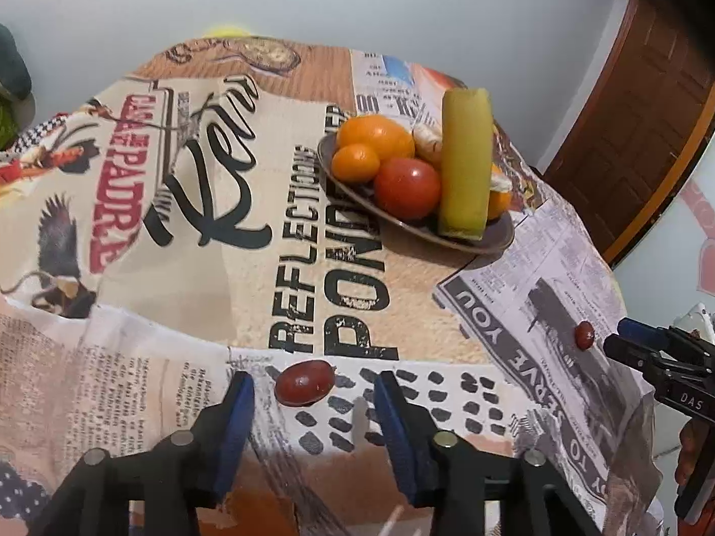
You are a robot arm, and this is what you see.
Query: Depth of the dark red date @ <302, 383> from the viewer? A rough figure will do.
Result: I'd say 14 cm.
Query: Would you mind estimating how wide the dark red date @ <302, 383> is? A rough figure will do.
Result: 2 cm or so.
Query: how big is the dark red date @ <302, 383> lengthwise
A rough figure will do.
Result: Estimated 3 cm.
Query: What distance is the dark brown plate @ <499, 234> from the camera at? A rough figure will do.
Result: It's 24 cm away.
